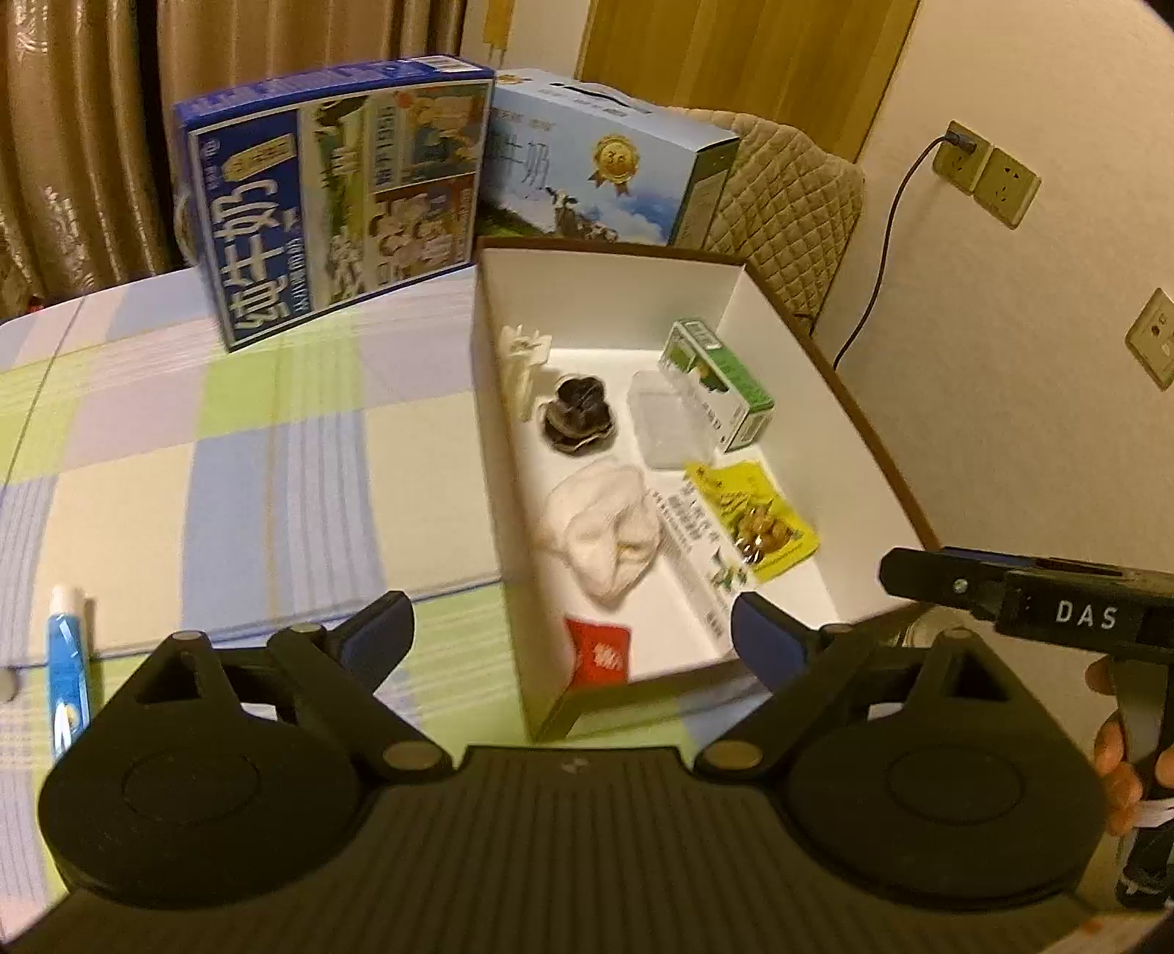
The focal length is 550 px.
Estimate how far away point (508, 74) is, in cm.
48.7
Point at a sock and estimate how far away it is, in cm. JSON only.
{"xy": [604, 531], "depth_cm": 32.5}
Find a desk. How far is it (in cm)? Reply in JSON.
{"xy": [219, 456], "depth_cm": 36.2}
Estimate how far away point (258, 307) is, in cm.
42.1
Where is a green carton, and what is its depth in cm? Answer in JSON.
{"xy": [723, 378], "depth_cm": 43.6}
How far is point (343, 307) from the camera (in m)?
0.490
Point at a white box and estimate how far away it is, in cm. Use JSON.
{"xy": [799, 344], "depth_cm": 40.5}
